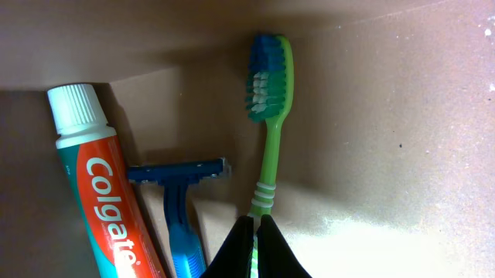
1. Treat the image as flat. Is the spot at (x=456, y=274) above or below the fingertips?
Below.
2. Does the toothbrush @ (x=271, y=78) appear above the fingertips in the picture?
Yes.
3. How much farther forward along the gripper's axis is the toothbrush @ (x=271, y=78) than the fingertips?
23 millimetres.
